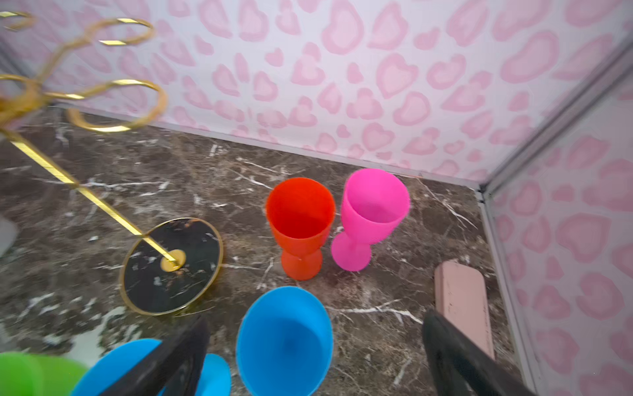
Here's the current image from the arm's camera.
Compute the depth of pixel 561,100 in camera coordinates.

around 383mm

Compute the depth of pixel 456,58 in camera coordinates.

around 368mm

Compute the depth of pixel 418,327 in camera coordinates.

around 353mm

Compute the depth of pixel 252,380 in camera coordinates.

around 184mm

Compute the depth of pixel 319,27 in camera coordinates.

around 375mm

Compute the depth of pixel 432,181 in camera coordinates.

around 524mm

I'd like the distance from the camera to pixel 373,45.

around 379mm

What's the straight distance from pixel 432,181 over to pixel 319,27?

around 385mm

